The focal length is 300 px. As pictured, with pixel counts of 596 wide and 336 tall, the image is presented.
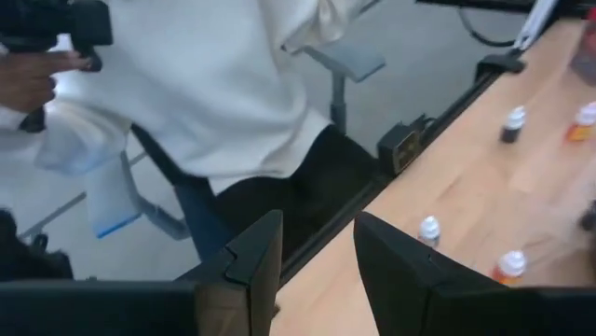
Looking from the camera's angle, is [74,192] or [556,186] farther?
[74,192]

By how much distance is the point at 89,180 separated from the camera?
72.0cm

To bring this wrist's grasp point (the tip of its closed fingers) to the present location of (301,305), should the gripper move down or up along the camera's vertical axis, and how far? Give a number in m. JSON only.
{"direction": "down", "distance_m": 0.121}

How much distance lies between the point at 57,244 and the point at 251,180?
1424mm

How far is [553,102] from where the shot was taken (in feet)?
1.308

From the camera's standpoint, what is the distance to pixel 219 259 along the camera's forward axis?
0.068 m

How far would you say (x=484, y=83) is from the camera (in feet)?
1.494

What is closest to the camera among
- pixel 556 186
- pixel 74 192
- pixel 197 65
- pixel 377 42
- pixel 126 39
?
pixel 556 186

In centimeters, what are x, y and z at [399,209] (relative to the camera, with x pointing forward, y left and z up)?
(35.5, -12.1, -4.6)

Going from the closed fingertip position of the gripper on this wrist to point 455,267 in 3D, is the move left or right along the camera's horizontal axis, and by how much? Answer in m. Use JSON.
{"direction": "right", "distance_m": 0.024}

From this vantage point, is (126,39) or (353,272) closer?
(353,272)

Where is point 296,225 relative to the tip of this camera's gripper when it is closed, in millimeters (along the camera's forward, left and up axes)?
(506, 10, -93)

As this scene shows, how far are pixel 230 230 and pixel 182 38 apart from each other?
1.355 ft

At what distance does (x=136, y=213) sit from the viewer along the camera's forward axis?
0.635 meters

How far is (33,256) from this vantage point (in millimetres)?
379

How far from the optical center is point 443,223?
329mm

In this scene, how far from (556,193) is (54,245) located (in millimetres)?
1976

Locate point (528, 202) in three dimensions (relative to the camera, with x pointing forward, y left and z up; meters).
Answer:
(0.320, -0.249, -0.034)

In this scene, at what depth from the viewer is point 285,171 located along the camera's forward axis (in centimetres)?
71.1

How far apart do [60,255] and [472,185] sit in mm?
559

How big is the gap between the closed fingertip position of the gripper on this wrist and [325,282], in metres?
0.235

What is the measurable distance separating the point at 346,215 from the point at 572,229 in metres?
0.221

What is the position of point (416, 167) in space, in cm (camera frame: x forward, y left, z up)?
(38.7, -15.5, 0.4)

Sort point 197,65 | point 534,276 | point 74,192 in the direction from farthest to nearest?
1. point 74,192
2. point 197,65
3. point 534,276

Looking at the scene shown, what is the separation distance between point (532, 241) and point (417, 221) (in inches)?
4.18

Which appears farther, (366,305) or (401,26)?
(401,26)

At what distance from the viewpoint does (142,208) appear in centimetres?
68.1
